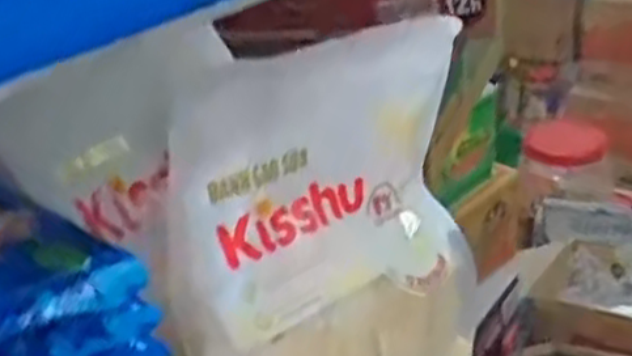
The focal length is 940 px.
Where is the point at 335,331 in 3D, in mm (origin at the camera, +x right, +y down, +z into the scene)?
(12, 92, 561)

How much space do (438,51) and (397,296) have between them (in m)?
0.157

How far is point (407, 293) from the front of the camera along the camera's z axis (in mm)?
595

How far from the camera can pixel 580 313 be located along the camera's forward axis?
1.499 meters

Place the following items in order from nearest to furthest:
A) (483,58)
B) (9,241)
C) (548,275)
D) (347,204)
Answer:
(9,241) → (347,204) → (483,58) → (548,275)

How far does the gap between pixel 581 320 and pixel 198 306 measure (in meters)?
1.093

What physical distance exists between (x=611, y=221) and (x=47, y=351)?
5.420ft

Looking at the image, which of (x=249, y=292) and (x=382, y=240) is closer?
(x=249, y=292)

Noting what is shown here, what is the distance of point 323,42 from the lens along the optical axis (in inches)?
20.42

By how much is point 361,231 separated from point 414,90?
95 millimetres

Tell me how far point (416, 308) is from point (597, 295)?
1.136 m

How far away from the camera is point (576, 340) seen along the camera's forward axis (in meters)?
1.517

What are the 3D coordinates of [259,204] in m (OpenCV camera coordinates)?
(-0.032, 0.016, 0.545)

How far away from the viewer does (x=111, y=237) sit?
0.586m

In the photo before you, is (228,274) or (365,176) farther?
(365,176)

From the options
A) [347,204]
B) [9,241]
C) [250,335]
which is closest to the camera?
[9,241]

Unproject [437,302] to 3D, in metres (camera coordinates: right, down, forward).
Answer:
(0.080, 0.083, 0.614)

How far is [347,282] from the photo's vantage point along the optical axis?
0.569 meters

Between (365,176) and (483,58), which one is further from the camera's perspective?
(483,58)

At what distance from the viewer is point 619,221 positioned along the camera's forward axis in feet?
6.428

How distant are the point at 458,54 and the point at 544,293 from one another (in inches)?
22.94

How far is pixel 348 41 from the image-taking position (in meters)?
0.530

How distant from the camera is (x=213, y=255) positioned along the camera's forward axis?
527mm
